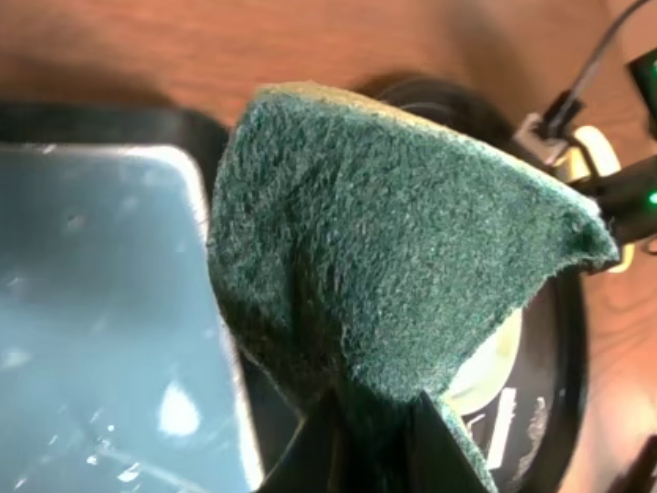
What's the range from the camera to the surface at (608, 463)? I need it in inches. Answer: Close to 21.3 in.
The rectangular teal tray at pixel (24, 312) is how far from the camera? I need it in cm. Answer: Close to 21.6 cm.
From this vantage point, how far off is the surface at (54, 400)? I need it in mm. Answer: That's 217 mm.
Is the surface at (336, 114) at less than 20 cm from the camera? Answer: yes
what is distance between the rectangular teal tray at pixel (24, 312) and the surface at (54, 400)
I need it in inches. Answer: It comes to 1.5 in.
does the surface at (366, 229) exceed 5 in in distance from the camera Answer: no
